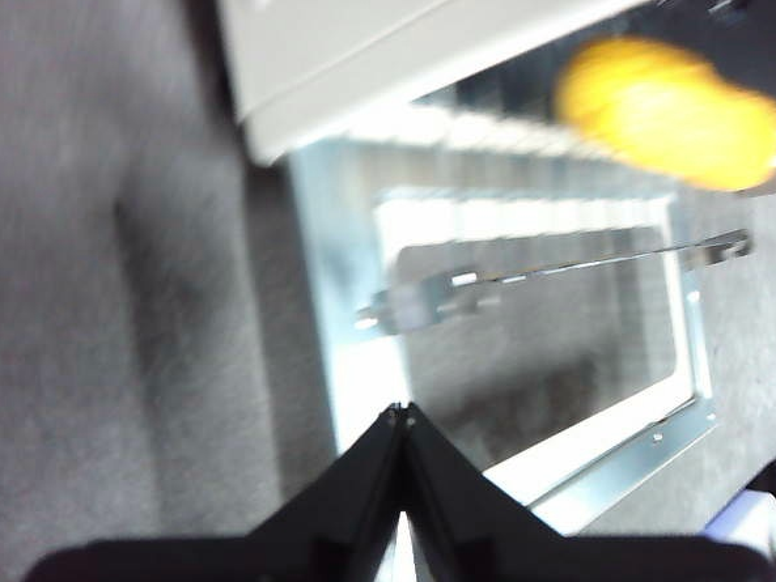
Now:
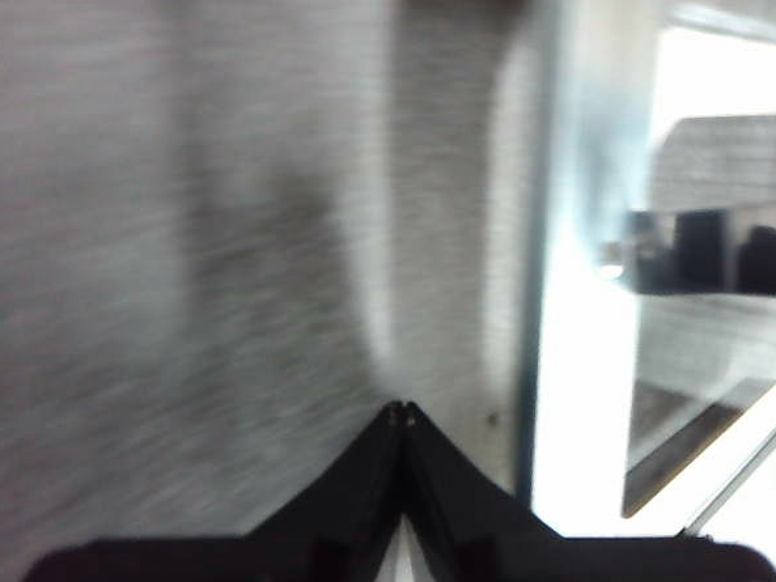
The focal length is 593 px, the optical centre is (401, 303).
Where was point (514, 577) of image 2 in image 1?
on the gripper
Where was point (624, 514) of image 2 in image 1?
hidden
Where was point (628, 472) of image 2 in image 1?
hidden
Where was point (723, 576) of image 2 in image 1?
on the gripper
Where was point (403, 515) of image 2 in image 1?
on the gripper
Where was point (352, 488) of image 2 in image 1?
on the gripper
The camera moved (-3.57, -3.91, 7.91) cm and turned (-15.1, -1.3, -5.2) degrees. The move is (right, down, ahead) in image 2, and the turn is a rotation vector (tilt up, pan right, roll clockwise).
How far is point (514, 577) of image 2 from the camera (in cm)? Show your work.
In image 1: it moves with the camera, so can't triangulate
Estimated depth ≈ 5.3 cm
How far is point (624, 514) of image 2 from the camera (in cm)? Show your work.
In image 1: hidden, so can't triangulate
Estimated depth ≈ 21.2 cm
